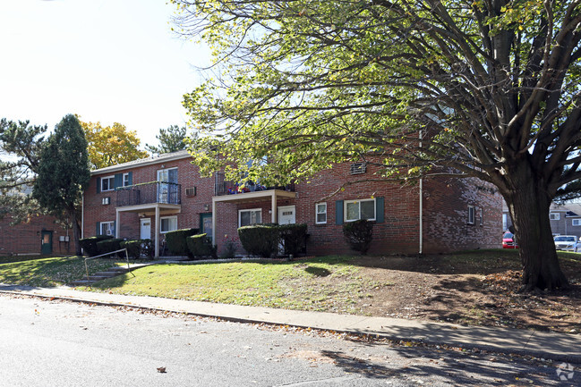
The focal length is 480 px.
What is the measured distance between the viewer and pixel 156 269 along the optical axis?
64.8ft

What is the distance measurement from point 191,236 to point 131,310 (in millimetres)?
10900

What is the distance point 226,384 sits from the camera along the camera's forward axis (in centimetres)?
560

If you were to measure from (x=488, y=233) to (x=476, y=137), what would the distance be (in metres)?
14.0

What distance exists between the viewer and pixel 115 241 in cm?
2625

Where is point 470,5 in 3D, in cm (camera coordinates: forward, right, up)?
(1120, 418, 437)

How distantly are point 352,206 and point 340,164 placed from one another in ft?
6.13

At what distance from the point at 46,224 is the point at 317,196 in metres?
27.9

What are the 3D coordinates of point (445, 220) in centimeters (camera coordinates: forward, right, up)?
(1986, 639, -111)

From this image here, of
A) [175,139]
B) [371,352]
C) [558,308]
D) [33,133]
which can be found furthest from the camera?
[175,139]

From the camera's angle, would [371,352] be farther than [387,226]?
No

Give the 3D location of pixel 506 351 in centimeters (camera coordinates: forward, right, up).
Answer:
(755, 338, -249)

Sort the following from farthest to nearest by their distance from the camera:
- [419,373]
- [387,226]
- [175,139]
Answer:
1. [175,139]
2. [387,226]
3. [419,373]

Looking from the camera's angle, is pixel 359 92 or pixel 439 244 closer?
pixel 359 92

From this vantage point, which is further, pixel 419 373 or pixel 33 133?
pixel 33 133

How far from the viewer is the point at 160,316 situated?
11.5 m

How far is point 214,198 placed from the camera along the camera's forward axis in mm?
23469

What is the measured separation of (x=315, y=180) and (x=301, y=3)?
1211 cm

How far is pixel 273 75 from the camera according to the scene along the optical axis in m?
10.9

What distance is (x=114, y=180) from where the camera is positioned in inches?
1215

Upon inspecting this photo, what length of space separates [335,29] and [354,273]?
24.4 feet

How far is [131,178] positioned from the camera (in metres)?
29.7

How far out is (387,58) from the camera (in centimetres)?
1060
